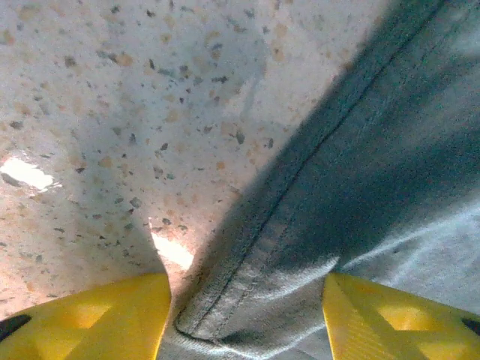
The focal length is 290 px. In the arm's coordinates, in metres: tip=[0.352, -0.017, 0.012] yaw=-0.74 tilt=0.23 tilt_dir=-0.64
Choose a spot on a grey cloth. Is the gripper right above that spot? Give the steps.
Grey cloth: at (370, 194)
Where the gripper would land: (243, 286)
Error right in the picture ≈ 0.037 m
Error up in the picture ≈ 0.031 m
Picture right, in the arm's axes = (cos(yaw), sin(yaw)) = (cos(-0.74), sin(-0.74)) = (0.738, -0.674)
Picture up, in the arm's axes = (-sin(yaw), cos(yaw)) = (0.674, 0.738)
Move = error right × picture right + error up × picture up = 0.037 × (0.738, -0.674) + 0.031 × (0.674, 0.738) = (0.048, -0.002) m
Target = tip + move = (0.352, -0.017) + (0.048, -0.002) = (0.400, -0.019) m
Length of the move = √(0.048² + (-0.002)²) = 0.048 m
Lined up (within 0.02 m)? 0.048 ≥ 0.02, so no
